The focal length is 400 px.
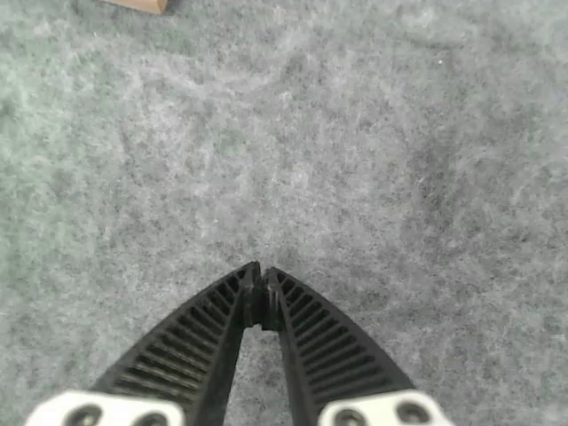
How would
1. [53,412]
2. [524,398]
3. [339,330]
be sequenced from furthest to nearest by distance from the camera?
[524,398]
[339,330]
[53,412]

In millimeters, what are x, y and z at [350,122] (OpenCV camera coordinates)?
(20, -32, 140)

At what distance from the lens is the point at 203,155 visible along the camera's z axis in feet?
0.433

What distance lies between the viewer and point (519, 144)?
147 mm

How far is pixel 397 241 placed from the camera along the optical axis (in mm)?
139

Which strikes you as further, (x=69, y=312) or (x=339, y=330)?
(x=69, y=312)

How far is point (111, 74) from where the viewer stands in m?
0.130

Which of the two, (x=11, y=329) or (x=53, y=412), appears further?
(x=11, y=329)

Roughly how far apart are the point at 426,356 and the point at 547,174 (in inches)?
3.15

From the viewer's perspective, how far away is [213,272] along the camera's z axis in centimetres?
13.0

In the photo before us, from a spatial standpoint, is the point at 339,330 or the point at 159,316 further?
the point at 159,316

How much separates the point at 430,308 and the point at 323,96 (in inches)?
3.24

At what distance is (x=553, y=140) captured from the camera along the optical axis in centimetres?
14.9

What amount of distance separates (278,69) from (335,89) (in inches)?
0.83

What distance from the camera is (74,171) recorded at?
0.415ft

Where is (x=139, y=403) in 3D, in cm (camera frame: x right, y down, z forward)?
(-2.8, 3.4, 7.2)

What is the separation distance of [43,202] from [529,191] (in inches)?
6.51

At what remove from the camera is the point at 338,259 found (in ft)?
0.446

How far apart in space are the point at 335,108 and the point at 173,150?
0.186ft

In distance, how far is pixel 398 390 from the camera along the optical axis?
0.265ft

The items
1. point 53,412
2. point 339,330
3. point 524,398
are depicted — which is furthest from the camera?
point 524,398

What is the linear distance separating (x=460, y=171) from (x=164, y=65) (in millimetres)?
108

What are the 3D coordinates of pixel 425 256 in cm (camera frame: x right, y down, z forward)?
(4.6, 1.5, 14.0)
